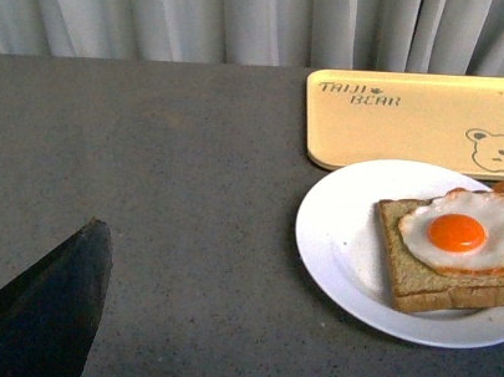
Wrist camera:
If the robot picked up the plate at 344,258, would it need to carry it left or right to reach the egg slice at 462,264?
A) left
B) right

B

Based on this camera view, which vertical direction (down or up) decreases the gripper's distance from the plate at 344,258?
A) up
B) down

B

